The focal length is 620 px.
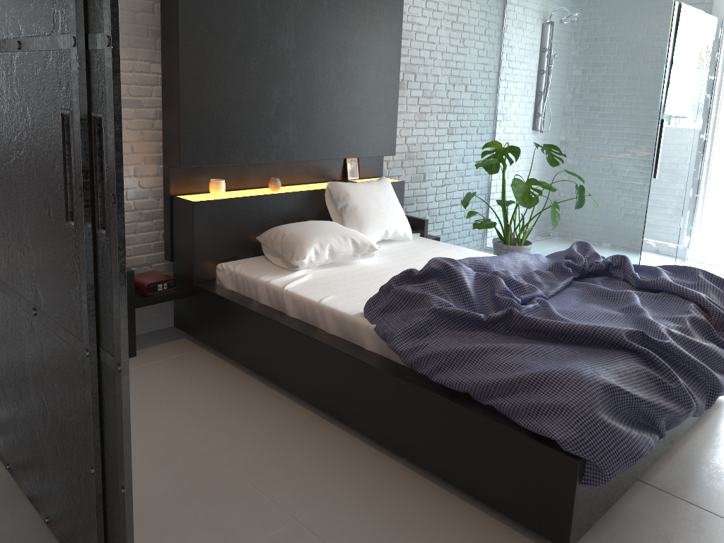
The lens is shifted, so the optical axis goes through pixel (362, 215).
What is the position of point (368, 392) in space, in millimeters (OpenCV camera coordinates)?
(26, 685, 2419)

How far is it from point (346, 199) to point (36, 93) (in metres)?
2.29

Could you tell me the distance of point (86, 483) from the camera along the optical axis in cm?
164

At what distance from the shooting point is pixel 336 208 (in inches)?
152

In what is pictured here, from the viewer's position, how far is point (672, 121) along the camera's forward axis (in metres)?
4.78

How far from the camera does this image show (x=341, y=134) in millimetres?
4011

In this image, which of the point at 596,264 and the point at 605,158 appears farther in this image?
the point at 605,158

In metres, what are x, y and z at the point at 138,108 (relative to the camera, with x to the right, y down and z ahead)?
(-1.15, -0.55, 3.22)

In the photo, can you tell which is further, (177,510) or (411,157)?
(411,157)

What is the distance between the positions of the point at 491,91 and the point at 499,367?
376 centimetres

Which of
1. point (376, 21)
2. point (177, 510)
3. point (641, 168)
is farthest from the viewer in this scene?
point (641, 168)

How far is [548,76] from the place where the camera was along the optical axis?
5.17 meters

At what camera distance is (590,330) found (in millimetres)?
2173

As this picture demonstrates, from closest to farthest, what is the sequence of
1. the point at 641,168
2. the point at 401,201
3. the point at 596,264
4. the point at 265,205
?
1. the point at 596,264
2. the point at 265,205
3. the point at 401,201
4. the point at 641,168

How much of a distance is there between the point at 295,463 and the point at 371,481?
29cm

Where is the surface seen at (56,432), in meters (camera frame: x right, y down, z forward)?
(-0.87, 0.61, 1.77)

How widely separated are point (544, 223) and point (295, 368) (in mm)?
3250

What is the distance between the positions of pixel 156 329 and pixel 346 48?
2.03 m

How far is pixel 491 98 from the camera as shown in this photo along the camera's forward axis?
547 centimetres

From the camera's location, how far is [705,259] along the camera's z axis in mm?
5577

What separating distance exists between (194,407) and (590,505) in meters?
1.61

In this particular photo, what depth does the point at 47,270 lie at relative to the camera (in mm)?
1680

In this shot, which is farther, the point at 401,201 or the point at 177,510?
the point at 401,201
